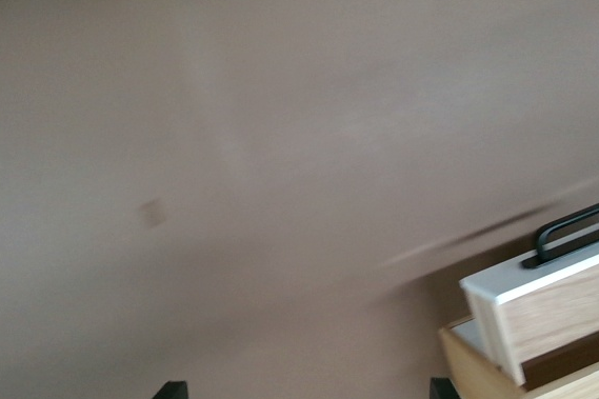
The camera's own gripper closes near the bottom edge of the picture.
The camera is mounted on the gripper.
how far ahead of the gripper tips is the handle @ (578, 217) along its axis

26.3 centimeters

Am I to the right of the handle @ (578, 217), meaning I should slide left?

No

